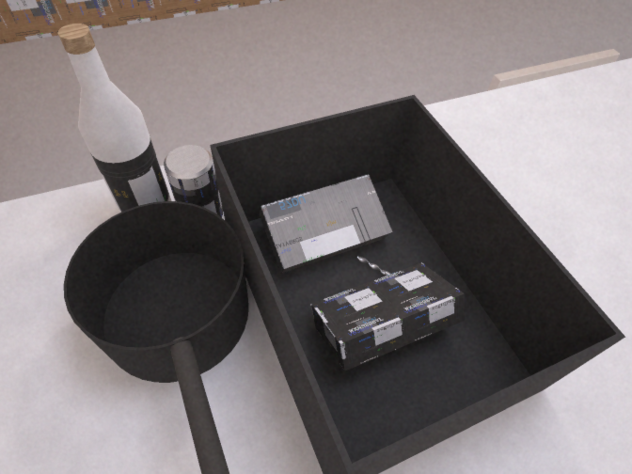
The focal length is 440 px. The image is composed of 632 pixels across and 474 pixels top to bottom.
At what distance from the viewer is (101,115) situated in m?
0.51

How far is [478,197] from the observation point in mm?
559

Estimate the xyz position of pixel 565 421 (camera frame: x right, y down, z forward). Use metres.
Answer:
(0.308, 0.228, 0.540)

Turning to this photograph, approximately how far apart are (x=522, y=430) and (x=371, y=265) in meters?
0.28

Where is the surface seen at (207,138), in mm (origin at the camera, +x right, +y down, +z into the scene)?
(-512, -464, 2080)

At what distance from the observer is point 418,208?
2.325 ft

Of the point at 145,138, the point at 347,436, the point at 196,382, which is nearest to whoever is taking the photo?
the point at 196,382

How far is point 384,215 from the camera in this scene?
657mm

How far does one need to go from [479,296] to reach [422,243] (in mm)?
117

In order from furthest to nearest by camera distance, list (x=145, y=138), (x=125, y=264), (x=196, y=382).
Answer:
(x=125, y=264) → (x=145, y=138) → (x=196, y=382)

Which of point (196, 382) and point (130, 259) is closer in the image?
point (196, 382)

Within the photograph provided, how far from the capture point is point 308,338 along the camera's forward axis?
0.59 metres

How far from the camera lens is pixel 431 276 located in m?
0.59

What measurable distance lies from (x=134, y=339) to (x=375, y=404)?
0.32 metres

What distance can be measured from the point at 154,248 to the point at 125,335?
0.410 ft

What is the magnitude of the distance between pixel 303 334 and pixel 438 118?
53.1 cm

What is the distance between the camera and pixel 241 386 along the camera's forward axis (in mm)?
548

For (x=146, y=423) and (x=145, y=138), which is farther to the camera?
(x=145, y=138)

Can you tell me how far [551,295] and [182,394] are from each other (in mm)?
407

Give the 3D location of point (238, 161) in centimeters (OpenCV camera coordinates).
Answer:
(-10.3, -10.1, 58.6)

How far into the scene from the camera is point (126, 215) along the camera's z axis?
559mm

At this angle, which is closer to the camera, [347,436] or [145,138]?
[347,436]

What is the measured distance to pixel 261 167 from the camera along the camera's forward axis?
0.61m
